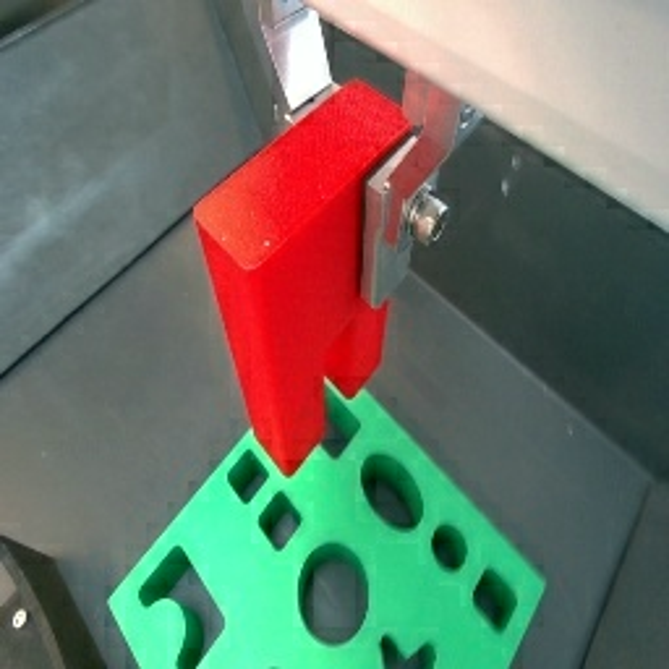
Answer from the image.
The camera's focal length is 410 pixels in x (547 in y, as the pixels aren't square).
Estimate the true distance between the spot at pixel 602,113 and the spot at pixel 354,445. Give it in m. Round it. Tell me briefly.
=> Straight line: 0.30m.
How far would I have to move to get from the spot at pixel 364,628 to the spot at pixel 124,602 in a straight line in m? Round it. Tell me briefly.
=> That's roughly 0.18m.
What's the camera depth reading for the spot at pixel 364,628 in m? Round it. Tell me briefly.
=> 0.29m, roughly.
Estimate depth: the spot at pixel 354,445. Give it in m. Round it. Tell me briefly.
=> 0.35m, roughly.
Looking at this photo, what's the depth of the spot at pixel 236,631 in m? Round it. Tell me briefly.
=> It's roughly 0.29m from the lens.
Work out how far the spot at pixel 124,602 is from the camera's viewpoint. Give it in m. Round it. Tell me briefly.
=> It's about 0.30m away.
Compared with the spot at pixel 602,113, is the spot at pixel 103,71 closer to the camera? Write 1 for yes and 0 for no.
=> 0
